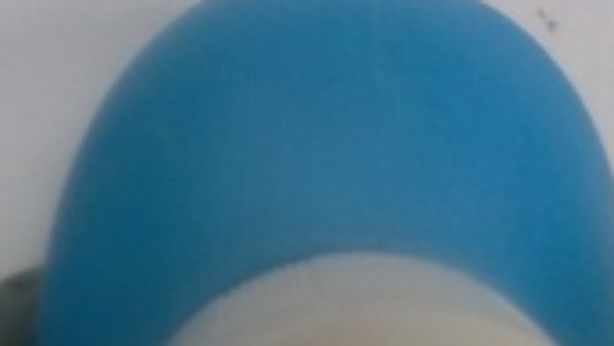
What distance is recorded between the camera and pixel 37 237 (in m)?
0.227

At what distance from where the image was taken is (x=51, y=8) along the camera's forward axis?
0.715 feet

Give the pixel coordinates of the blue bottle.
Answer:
(330, 173)

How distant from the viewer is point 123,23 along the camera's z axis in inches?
8.68

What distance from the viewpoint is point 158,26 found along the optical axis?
0.222 meters
